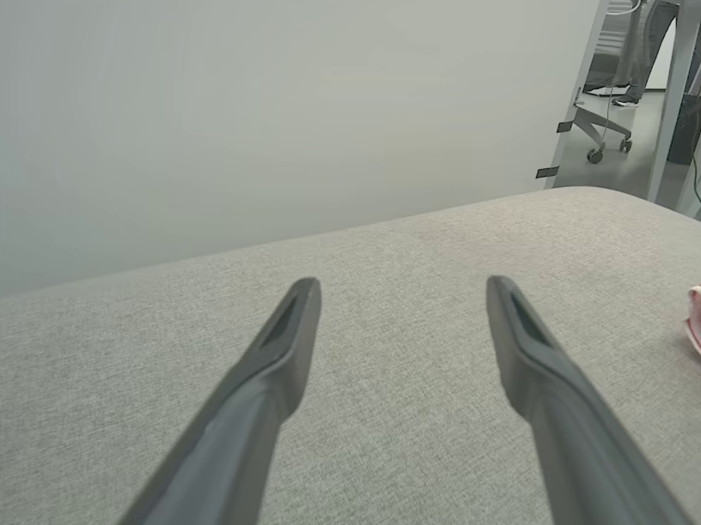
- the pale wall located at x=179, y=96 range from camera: 0.488 meters
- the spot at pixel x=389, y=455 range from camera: 0.195 meters
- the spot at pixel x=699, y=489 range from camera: 0.185 meters
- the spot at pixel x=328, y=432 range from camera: 0.205 meters
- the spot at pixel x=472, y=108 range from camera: 0.673 meters
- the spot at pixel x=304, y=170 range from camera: 0.598 meters
